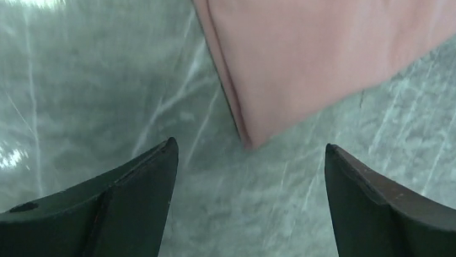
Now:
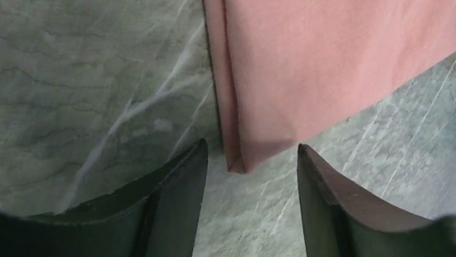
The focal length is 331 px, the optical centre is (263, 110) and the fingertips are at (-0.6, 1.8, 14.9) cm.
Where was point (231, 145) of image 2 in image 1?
[241, 129]
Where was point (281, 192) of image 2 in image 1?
[304, 171]
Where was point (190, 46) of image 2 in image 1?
[198, 58]
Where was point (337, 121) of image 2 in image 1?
[331, 101]
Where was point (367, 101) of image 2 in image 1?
[361, 82]
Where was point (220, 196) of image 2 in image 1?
[245, 172]
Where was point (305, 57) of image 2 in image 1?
[288, 55]
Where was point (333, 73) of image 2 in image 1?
[316, 62]
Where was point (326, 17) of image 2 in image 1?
[302, 21]
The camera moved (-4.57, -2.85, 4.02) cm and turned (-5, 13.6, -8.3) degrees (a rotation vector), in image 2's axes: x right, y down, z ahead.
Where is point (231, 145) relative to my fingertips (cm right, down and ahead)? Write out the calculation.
In image 1: (241, 129)
Lens distortion: small
Corrected for the turn = (241, 129) rotated by (5, -13.6, 8.3) degrees = (159, 91)
Parallax in x = 159 − 231 = -72 px
Pixels from centre = 159 − 263 = -104 px
Depth = (focal length × move right − pixels from centre × move ahead) / parallax = (331 × (-4.57) − (-104) × 4.02) / (-72) = (-1512.67 − (-418.08)) / (-72) = -1094.59 / (-72) = 15.2 cm
Right of the camera = (x − centre x) × depth / focal length = (231 − 263) × 15.2 / 331 = -1.5 cm
Down from the camera = (y − centre y) × depth / focal length = (145 − 110) × 15.2 / 331 = 1.6 cm
From the fingertips = (right, down, depth) − fingertips = (-1.5, 1.6, 15.2) − (-0.6, 1.8, 14.9) = (-0.9, -0.2, 0.3) cm
Is that point where the fingertips would close? yes
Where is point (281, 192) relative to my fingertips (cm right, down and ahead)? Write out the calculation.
In image 1: (304, 171)
Lens distortion: small
Corrected for the turn = (304, 171) rotated by (5, -13.6, 8.3) degrees = (218, 141)
Parallax in x = 218 − 281 = -63 px
Pixels from centre = 218 − 263 = -45 px
Depth = (focal length × move right − pixels from centre × move ahead) / parallax = (331 × (-4.57) − (-45) × 4.02) / (-63) = (-1512.67 − (-180.9)) / (-63) = -1331.77 / (-63) = 21.1 cm
Right of the camera = (x − centre x) × depth / focal length = (281 − 263) × 21.1 / 331 = 1.1 cm
Down from the camera = (y − centre y) × depth / focal length = (192 − 110) × 21.1 / 331 = 5.2 cm
From the fingertips = (right, down, depth) − fingertips = (1.1, 5.2, 21.1) − (-0.6, 1.8, 14.9) = (1.7, 3.4, 6.2) cm
Is that point where the fingertips would close? no
